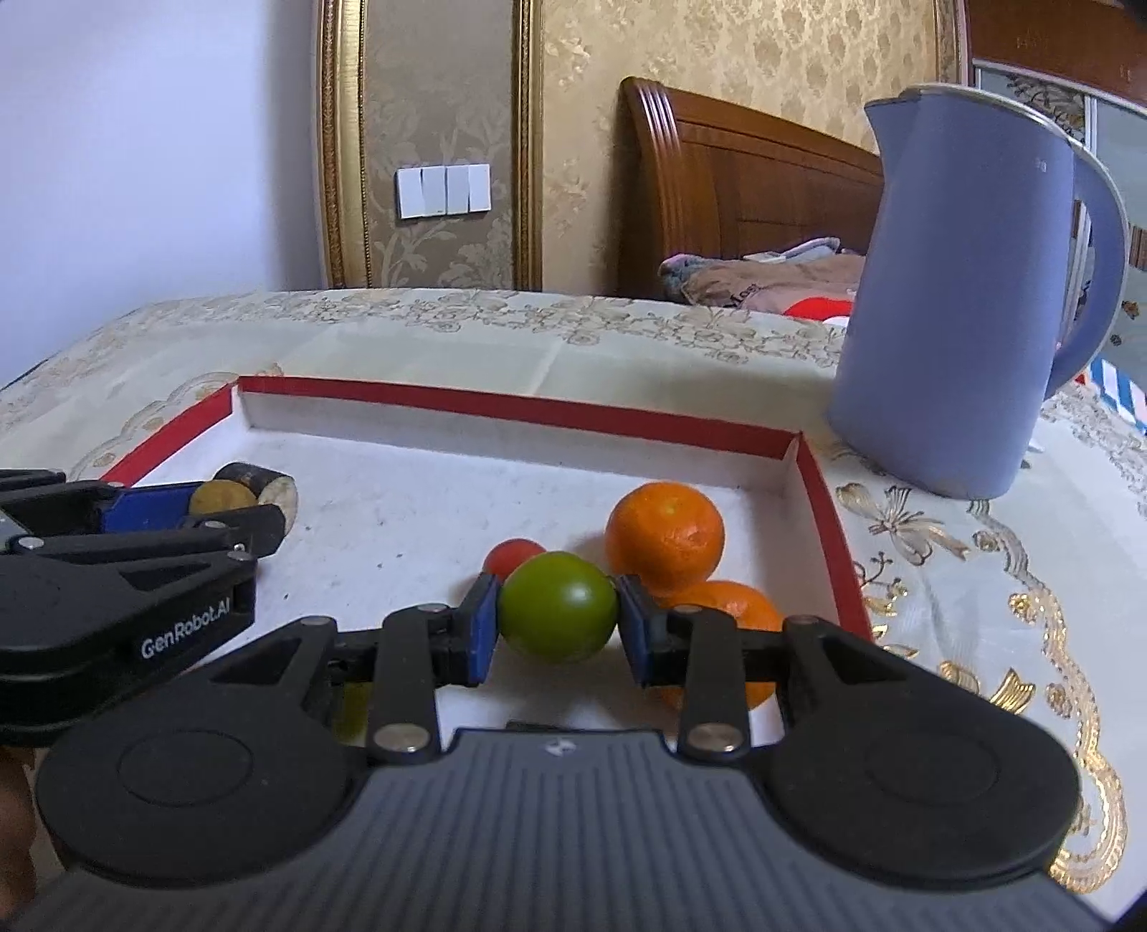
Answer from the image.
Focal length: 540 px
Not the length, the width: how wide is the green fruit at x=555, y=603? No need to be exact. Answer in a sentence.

The true width of the green fruit at x=555, y=603 is 3 cm.

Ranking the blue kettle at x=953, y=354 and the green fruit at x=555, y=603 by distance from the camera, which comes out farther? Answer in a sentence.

Checking the blue kettle at x=953, y=354 against the green fruit at x=555, y=603, the farther from the camera turns out to be the blue kettle.

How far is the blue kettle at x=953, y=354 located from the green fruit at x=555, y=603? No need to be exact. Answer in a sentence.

From the blue kettle at x=953, y=354 to the green fruit at x=555, y=603 it is 25 cm.

